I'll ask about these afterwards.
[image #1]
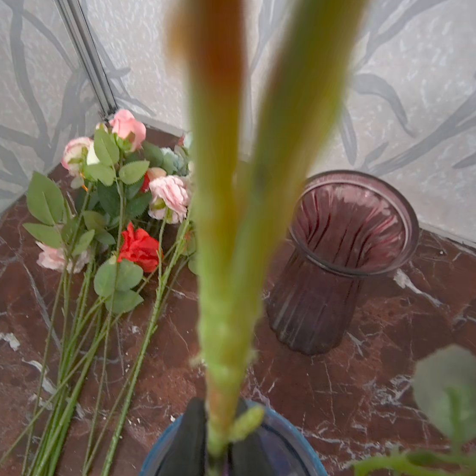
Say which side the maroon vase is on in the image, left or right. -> right
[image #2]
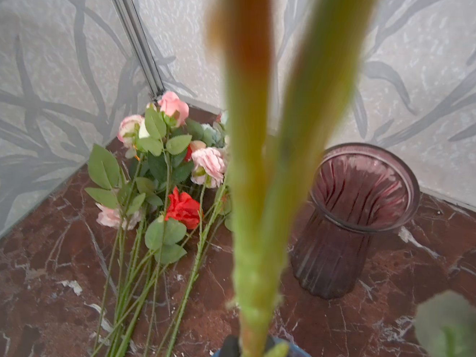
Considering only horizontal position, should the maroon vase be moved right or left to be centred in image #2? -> left
